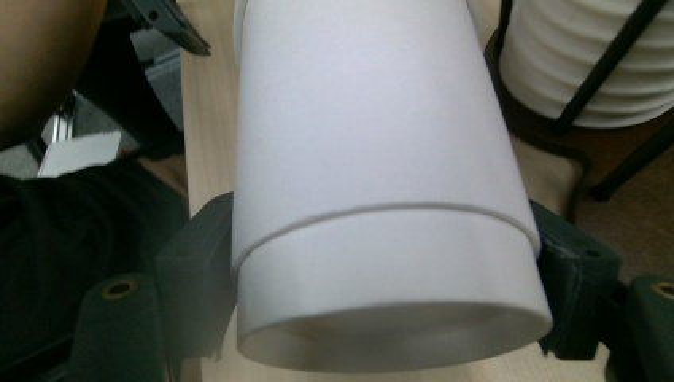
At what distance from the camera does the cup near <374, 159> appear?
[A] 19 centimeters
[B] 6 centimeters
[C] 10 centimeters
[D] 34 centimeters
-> B
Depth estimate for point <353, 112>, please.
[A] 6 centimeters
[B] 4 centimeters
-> A
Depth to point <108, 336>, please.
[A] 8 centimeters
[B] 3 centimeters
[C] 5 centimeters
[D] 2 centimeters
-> C
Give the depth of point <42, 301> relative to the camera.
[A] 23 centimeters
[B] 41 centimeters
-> A
